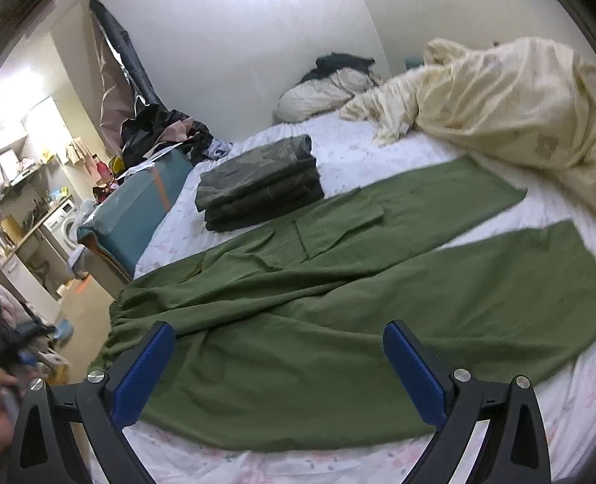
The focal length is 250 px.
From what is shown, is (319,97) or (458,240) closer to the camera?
(458,240)

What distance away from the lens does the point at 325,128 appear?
3.549ft

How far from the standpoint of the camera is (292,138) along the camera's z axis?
2.007ft

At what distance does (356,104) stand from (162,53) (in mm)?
1253

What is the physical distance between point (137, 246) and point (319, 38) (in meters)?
1.60

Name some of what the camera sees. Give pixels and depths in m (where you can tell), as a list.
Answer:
- bed (342,151): 0.767 m
- cream duvet (513,118)
- green pants (330,306): 0.325 m

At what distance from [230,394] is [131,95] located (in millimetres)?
1447

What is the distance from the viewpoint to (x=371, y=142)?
77.9 centimetres

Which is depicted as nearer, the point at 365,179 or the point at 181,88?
the point at 365,179

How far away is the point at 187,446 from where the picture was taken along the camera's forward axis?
0.23 m

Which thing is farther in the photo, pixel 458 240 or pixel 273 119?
pixel 273 119

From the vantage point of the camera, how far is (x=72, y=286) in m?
1.86

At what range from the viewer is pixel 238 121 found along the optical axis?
1.49 metres

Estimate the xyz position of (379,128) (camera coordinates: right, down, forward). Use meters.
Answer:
(0.302, -0.414, 0.821)

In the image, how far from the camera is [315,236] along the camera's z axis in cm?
48.2

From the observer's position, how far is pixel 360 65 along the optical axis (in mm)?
1265

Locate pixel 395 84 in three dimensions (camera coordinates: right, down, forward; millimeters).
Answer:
(376, -594, 763)

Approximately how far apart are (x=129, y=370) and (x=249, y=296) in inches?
12.84
